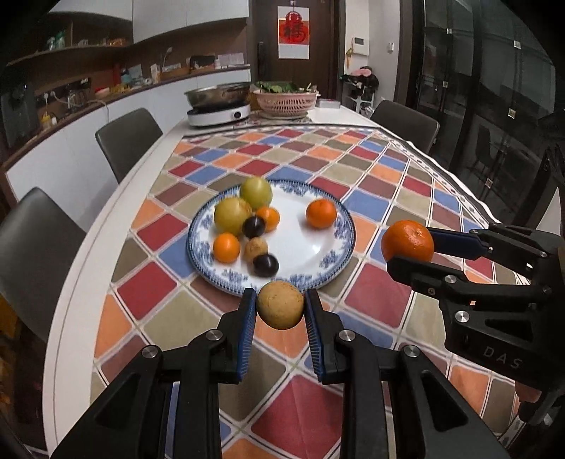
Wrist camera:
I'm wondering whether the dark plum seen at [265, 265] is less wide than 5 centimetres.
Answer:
yes
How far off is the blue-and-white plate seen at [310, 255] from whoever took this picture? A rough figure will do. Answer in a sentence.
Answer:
Along the camera's viewing axis, the blue-and-white plate seen at [310, 255] is 25 centimetres out.
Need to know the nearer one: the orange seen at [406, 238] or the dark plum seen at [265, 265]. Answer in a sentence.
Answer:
The nearer to the camera, of the orange seen at [406, 238] and the dark plum seen at [265, 265], is the orange.
